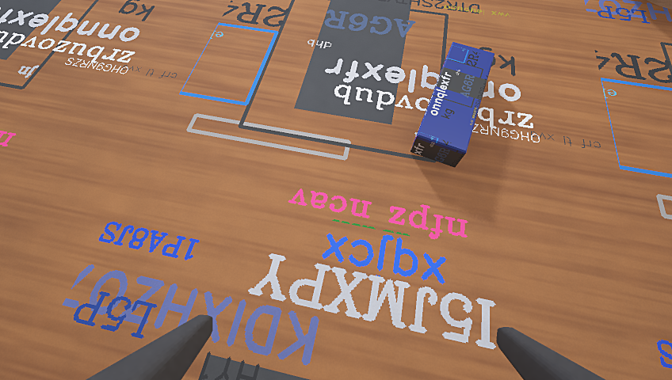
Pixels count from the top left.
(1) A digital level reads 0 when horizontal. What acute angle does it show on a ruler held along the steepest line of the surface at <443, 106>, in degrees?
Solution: around 0°
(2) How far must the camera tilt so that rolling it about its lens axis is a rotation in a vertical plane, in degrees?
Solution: around 66°
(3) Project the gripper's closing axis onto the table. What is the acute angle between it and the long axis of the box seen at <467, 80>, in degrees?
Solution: around 69°
